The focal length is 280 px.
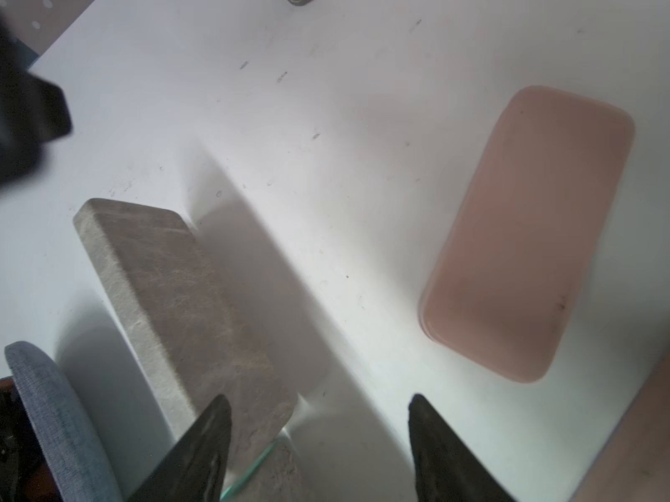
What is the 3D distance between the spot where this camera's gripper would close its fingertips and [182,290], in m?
0.109

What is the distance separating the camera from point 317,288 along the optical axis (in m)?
0.204

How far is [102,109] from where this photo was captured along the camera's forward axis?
0.254 metres

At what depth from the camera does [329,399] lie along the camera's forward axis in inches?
7.61

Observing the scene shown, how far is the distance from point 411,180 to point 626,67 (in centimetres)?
16.1

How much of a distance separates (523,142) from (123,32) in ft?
1.208

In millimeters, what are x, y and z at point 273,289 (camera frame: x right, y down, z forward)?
(-47, 27, 207)

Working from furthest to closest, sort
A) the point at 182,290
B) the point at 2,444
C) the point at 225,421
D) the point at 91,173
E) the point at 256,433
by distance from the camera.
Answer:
the point at 91,173 → the point at 2,444 → the point at 182,290 → the point at 256,433 → the point at 225,421

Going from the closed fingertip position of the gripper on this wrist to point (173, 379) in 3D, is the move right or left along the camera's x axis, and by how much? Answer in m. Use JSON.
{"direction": "left", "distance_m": 0.066}

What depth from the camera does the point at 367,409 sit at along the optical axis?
19.0 cm

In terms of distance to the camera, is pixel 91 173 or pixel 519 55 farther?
pixel 91 173

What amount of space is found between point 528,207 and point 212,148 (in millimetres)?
232

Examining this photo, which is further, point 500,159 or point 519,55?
point 519,55

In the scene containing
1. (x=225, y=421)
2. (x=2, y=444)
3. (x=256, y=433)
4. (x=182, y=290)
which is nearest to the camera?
(x=225, y=421)

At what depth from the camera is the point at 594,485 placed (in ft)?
0.565

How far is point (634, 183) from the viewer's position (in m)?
0.195

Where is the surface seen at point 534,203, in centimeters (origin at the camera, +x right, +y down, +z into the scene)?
(11.5, -2.6, 17.2)

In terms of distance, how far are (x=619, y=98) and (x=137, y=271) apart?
12.71 inches

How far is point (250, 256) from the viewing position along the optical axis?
0.213 meters

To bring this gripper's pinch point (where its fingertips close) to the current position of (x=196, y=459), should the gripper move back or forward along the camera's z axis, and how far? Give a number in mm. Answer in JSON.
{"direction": "back", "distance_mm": 24}

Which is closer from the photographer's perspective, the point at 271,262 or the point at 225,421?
the point at 225,421

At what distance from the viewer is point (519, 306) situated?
6.45 inches

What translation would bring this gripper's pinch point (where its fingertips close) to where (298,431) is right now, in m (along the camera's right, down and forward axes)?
(-0.019, 0.066, 0.098)

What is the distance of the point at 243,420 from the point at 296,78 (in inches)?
9.20

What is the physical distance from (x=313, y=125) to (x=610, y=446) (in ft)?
0.885

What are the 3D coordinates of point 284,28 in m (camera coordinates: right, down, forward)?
(-0.045, -0.182, 0.243)

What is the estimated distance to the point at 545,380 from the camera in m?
0.183
